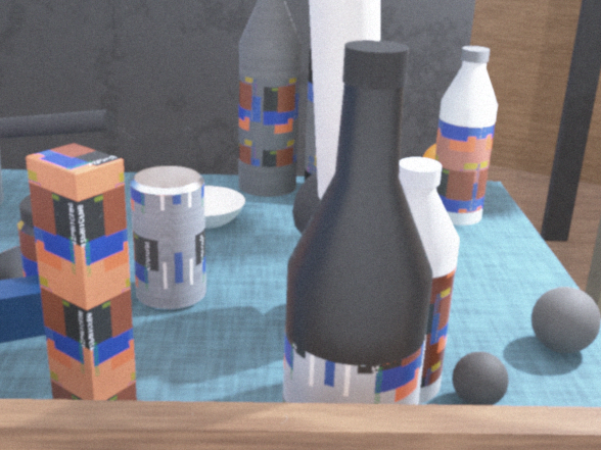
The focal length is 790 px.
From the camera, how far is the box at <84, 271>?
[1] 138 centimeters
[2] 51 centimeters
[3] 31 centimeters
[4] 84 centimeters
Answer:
2
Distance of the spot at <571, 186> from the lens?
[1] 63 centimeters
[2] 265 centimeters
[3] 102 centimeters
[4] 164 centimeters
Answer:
2
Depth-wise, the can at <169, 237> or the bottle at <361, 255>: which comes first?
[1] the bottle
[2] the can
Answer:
1
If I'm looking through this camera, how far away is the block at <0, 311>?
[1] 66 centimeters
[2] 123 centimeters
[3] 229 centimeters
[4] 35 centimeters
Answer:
1
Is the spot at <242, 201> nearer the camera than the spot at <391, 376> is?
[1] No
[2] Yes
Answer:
1
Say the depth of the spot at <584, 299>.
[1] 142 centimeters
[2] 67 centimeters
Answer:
2
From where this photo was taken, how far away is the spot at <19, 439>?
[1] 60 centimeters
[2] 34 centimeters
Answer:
2
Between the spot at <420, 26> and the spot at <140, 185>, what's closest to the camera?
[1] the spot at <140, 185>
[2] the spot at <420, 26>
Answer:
1
